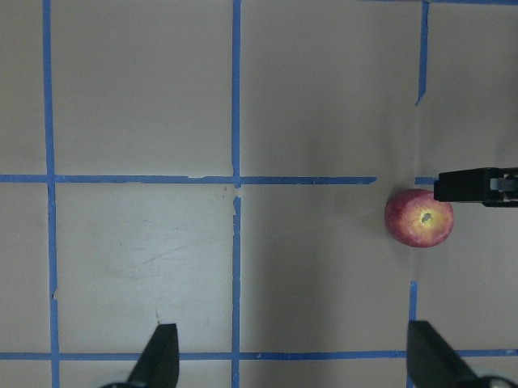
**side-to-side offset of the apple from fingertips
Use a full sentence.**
Lining my fingers up with the apple takes a sideways move of 6.6in right.

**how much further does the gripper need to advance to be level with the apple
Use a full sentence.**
The axial distance from the jaws to the apple is 11.0in.

